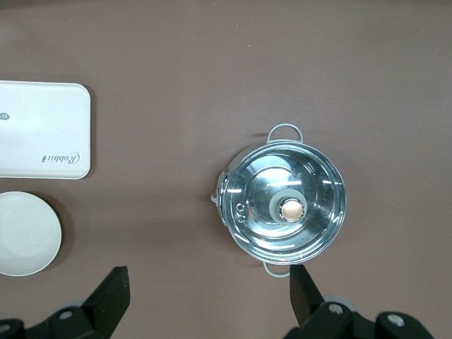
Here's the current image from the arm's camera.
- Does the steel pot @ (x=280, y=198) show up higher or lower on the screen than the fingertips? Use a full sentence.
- The steel pot @ (x=280, y=198) is higher in the photo.
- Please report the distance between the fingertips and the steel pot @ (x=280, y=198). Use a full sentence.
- From the end effector fingertips to the steel pot @ (x=280, y=198) it is 34.3 centimetres.
